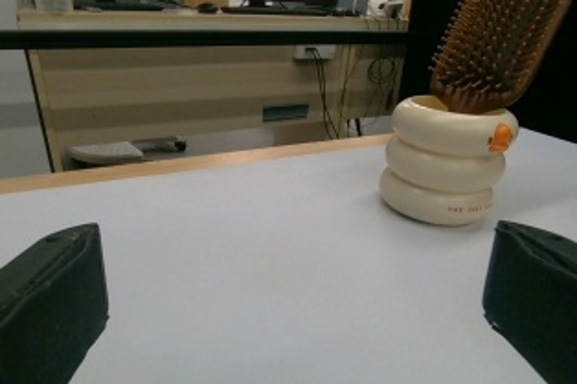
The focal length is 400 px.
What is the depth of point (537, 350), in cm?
7.7
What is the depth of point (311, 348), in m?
0.224
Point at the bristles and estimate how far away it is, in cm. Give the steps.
Position in the image: (497, 39)
Opposite edges: (450, 21), (538, 65)
Span in the image = √((538 - 450)² + (65 - 21)²) = 98 px
Actual span ≈ 8.3 cm
Distance from the camera = focal length · actual span / span in the image = 400 · 8.3 / 98 = 33.9 cm
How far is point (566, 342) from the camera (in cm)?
7.1
